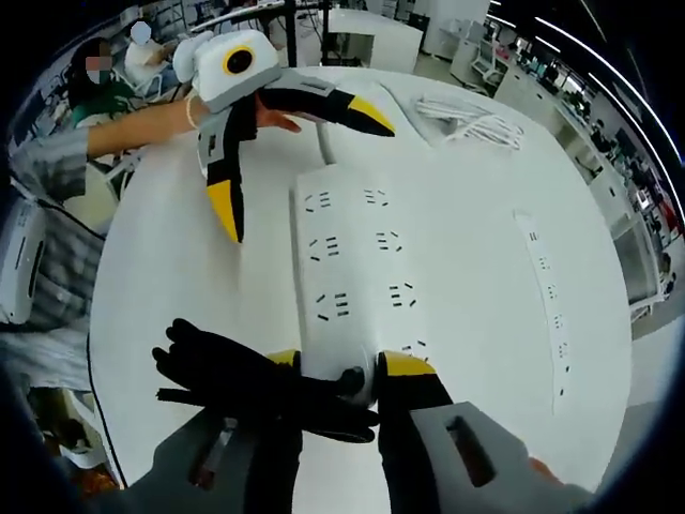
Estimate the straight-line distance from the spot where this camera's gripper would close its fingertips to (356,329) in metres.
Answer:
0.025

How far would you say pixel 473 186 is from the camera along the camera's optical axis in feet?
0.857

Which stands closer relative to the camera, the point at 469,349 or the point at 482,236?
the point at 469,349

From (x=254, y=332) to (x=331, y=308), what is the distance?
0.238 ft

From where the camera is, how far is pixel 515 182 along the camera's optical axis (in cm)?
28.1

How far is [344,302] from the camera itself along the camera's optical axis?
0.162 meters

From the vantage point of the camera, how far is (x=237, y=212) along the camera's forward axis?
0.152 metres

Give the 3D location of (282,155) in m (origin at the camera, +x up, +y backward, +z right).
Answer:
(0.127, -0.259, -0.074)

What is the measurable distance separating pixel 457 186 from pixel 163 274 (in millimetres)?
360

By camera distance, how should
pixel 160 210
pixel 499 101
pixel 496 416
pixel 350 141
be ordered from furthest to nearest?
pixel 499 101 > pixel 350 141 > pixel 160 210 > pixel 496 416

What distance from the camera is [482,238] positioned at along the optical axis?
229mm

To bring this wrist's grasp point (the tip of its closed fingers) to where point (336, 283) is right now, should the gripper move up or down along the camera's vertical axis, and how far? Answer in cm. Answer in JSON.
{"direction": "up", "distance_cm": 3.5}

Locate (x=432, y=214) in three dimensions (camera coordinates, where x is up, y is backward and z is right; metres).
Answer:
(0.047, -0.238, 0.105)

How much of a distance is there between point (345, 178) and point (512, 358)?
0.262 metres

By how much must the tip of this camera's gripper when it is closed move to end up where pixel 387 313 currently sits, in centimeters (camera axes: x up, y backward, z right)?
(1.4, -3.2, 2.3)

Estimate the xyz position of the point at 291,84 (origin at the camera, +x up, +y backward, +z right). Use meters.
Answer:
(0.158, -0.160, -0.045)

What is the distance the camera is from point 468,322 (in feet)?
0.625

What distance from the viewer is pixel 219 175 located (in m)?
0.143

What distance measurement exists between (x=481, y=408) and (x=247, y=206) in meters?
0.321

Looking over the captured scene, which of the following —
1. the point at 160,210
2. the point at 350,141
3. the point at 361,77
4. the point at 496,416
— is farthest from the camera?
the point at 361,77

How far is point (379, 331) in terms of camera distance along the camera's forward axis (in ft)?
0.500

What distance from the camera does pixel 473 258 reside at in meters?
0.218

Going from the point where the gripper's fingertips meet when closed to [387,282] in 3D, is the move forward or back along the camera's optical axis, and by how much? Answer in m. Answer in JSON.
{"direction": "forward", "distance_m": 0.043}

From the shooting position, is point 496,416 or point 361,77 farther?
point 361,77

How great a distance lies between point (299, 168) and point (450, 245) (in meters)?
0.194

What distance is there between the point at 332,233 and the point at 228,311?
0.372 feet

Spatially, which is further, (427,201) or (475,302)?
(427,201)
